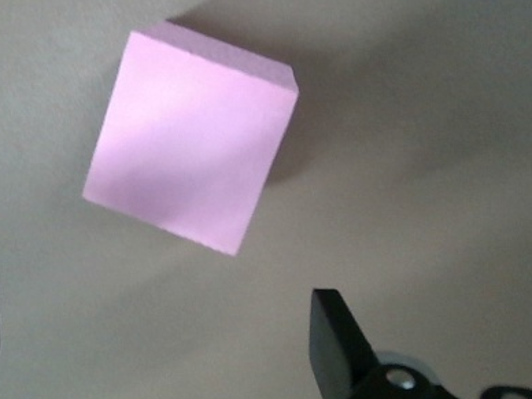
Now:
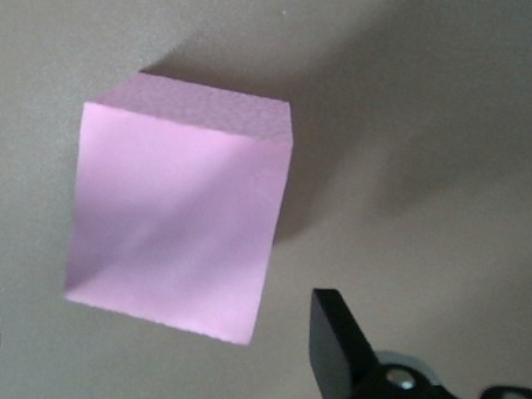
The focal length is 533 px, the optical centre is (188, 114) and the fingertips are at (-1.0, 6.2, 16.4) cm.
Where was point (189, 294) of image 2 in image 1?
[191, 204]
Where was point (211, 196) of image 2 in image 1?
[224, 125]
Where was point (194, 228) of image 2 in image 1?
[204, 150]
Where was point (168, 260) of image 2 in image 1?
[177, 175]
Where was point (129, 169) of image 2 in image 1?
[159, 93]
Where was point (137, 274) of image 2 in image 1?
[148, 184]
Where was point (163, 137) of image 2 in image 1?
[193, 70]
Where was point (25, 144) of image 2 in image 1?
[50, 70]
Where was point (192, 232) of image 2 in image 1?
[203, 153]
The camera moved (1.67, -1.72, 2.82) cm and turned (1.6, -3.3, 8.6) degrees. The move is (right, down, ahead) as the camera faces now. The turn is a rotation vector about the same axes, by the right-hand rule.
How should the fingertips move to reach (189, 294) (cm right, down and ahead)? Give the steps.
In image 1: (191, 204)
Lens distortion: small
Corrected for the turn = (191, 204) rotated by (-1.6, 3.3, -8.6) degrees = (236, 216)
Disparity in y = 216 − 294 = -78 px
Pixels from centre = 216 − 114 = 102 px
Depth = (focal length × move down − pixels from centre × move ahead) ÷ disparity = (533 × (-1.72) − 102 × 2.82) ÷ (-78) = (-916.76 − 287.64) ÷ (-78) = -1204.4 ÷ (-78) = 15.4 cm
Right of the camera = (x − centre x) × depth ÷ focal length = (189 − 188) × 15.4 ÷ 533 = 0.0 cm
Down from the camera = (y − centre y) × depth ÷ focal length = (294 − 114) × 15.4 ÷ 533 = 5.2 cm
From the fingertips = (right, down, depth) − fingertips = (0.0, 5.2, 15.4) − (-1.0, 6.2, 16.4) = (1.0, -1.0, -1.0) cm
Between the fingers? maybe
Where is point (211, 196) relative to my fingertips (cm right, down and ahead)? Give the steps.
In image 1: (224, 125)
Lens distortion: small
Corrected for the turn = (224, 125) rotated by (-1.6, 3.3, -8.6) degrees = (257, 132)
Disparity in y = 132 − 196 = -64 px
Pixels from centre = 132 − 114 = 18 px
Depth = (focal length × move down − pixels from centre × move ahead) ÷ disparity = (533 × (-1.72) − 18 × 2.82) ÷ (-64) = (-916.76 − 50.76) ÷ (-64) = -967.52 ÷ (-64) = 15.1 cm
Right of the camera = (x − centre x) × depth ÷ focal length = (211 − 188) × 15.1 ÷ 533 = 0.7 cm
Down from the camera = (y − centre y) × depth ÷ focal length = (196 − 114) × 15.1 ÷ 533 = 2.3 cm
From the fingertips = (right, down, depth) − fingertips = (0.7, 2.3, 15.1) − (-1.0, 6.2, 16.4) = (1.7, -3.9, -1.3) cm
Between the fingers? no
